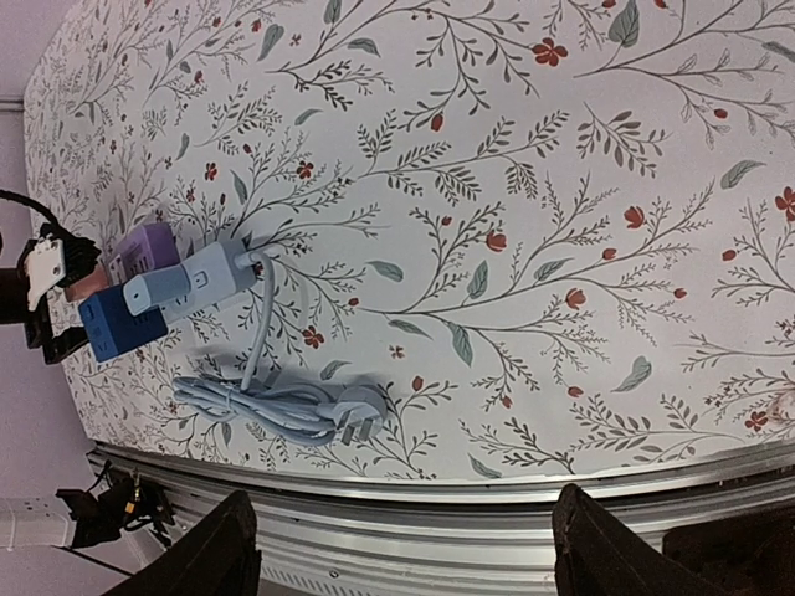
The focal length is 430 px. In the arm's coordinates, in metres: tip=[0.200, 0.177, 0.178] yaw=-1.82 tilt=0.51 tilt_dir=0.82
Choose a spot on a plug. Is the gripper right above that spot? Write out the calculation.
Plug: at (360, 409)
Where the gripper would land: (526, 332)
Offset right in the image ≈ -0.104 m
Offset up in the image ≈ -0.059 m
Image right, in the arm's axes = (cos(yaw), sin(yaw)) = (cos(-1.82), sin(-1.82)) = (-0.247, -0.969)
Image up, in the arm's axes = (-sin(yaw), cos(yaw)) = (0.969, -0.247)
Move = offset right × image right + offset up × image up = -0.104 × (-0.247, -0.969) + (-0.059) × (0.969, -0.247) = (-0.031, 0.115) m
New position = tip + move = (0.200, 0.177) + (-0.031, 0.115) = (0.169, 0.292) m
Distance to move = √((-0.031)² + 0.115²) = 0.119 m
Lined up (within 0.02 m)? 0.119 ≥ 0.02, so no
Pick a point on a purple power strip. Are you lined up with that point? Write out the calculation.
Purple power strip: at (147, 248)
Where the gripper would land: (526, 332)
Offset right in the image ≈ -0.324 m
Offset up in the image ≈ 0.051 m
Image right, in the arm's axes = (cos(yaw), sin(yaw)) = (cos(-1.82), sin(-1.82)) = (-0.247, -0.969)
Image up, in the arm's axes = (-sin(yaw), cos(yaw)) = (0.969, -0.247)
Move = offset right × image right + offset up × image up = -0.324 × (-0.247, -0.969) + 0.051 × (0.969, -0.247) = (0.129, 0.301) m
New position = tip + move = (0.200, 0.177) + (0.129, 0.301) = (0.329, 0.478) m
Distance to move = √(0.129² + 0.301²) = 0.327 m
Lined up (within 0.02 m)? 0.327 ≥ 0.02, so no
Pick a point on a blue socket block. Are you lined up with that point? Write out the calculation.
Blue socket block: at (117, 332)
Where the gripper would land: (526, 332)
Offset right in the image ≈ -0.314 m
Offset up in the image ≈ -0.016 m
Image right, in the arm's axes = (cos(yaw), sin(yaw)) = (cos(-1.82), sin(-1.82)) = (-0.247, -0.969)
Image up, in the arm's axes = (-sin(yaw), cos(yaw)) = (0.969, -0.247)
Move = offset right × image right + offset up × image up = -0.314 × (-0.247, -0.969) + (-0.016) × (0.969, -0.247) = (0.062, 0.308) m
New position = tip + move = (0.200, 0.177) + (0.062, 0.308) = (0.262, 0.485) m
Distance to move = √(0.062² + 0.308²) = 0.314 m
Lined up (within 0.02 m)? 0.314 ≥ 0.02, so no
